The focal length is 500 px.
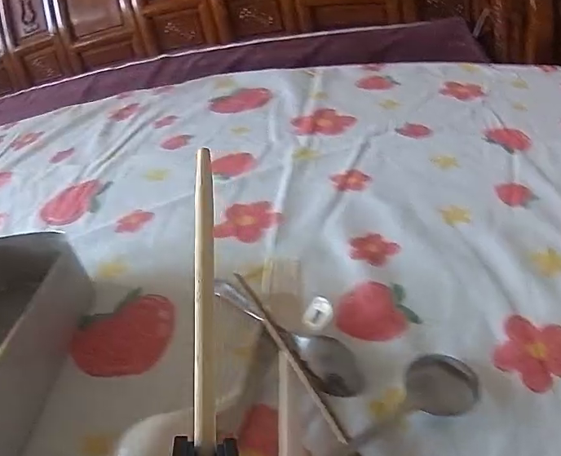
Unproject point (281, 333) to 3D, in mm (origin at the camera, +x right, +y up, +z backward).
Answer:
(1, -64, -305)

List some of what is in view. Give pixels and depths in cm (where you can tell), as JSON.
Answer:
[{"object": "long pale chopstick", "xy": [204, 287]}, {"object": "tray", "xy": [37, 344], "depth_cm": 29.2}, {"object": "round metal ladle", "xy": [444, 385], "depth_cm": 26.1}]

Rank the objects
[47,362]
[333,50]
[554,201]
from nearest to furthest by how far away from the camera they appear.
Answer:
[47,362]
[554,201]
[333,50]

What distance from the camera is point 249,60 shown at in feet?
3.636

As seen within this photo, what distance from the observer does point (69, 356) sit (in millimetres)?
325

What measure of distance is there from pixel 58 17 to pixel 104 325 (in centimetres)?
136.8

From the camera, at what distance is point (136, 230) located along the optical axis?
0.433 meters

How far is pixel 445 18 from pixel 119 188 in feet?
3.296

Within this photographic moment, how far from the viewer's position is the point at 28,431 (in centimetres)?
26.9

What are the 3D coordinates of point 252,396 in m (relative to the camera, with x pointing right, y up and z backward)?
(-0.015, -0.096, -0.276)

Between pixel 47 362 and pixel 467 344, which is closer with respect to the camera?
pixel 467 344

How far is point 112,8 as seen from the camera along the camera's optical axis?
1.320 metres

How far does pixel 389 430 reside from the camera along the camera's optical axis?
0.805 feet

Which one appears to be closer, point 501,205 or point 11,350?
point 11,350

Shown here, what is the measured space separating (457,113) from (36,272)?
1.473 ft

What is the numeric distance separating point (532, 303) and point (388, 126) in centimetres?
26.4

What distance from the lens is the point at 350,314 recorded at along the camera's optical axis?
1.031 feet

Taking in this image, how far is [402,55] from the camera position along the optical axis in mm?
992
